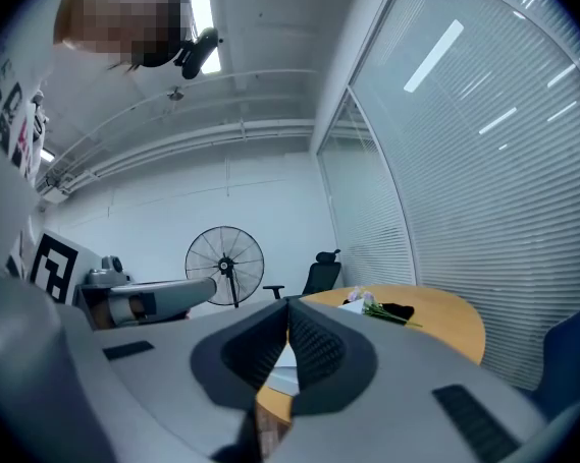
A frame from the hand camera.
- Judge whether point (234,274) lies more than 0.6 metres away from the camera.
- Yes.
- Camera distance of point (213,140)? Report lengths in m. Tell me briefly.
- In this image, the depth of point (213,140) is roughly 1.79 metres.
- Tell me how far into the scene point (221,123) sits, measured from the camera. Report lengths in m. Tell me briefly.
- The distance from the camera to point (221,123) is 1.97 metres.
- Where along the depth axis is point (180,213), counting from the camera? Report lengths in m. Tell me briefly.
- From where the picture was taken, point (180,213) is about 1.98 metres away.
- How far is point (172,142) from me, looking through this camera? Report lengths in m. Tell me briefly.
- The estimated depth of point (172,142) from the camera is 1.61 metres.
